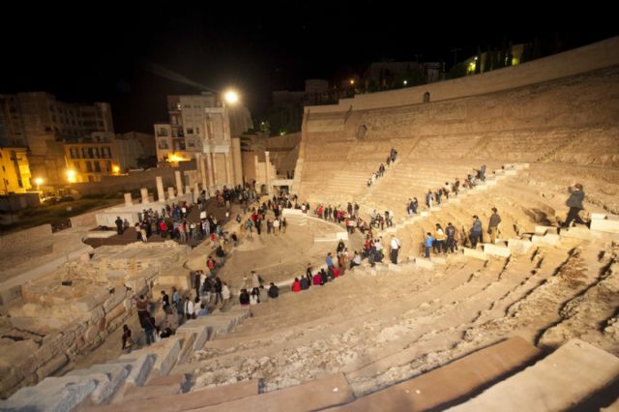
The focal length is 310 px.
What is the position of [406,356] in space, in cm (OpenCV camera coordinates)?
(140, 217, 449)

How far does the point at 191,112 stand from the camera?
4238 centimetres

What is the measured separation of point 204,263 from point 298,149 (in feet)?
77.3

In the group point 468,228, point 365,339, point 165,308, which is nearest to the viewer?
point 365,339

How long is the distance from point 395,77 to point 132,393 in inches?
1756

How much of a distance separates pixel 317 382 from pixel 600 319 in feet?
13.5

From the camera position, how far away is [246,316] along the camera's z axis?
855 centimetres

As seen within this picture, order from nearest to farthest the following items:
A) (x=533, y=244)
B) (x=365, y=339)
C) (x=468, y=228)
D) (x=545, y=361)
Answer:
1. (x=545, y=361)
2. (x=365, y=339)
3. (x=533, y=244)
4. (x=468, y=228)

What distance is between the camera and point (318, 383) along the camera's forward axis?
144 inches

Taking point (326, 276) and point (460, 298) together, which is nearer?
point (460, 298)

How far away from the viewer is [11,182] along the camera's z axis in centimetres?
3628

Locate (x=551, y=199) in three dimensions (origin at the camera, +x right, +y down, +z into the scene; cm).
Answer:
(867, -22, 1116)

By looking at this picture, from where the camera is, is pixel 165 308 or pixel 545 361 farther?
pixel 165 308

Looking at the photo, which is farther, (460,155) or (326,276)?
(460,155)

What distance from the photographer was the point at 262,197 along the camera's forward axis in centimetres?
2734

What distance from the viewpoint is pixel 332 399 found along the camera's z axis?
11.0 ft

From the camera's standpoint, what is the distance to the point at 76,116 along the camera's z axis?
46.8 meters

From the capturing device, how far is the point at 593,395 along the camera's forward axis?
2826mm

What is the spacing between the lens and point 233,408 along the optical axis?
3.40 m

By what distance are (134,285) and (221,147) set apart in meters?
19.9

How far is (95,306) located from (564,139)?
72.3 feet

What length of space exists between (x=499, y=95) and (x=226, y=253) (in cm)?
2238

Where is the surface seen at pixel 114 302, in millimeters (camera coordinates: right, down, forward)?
(-6911, 3413, 11055)
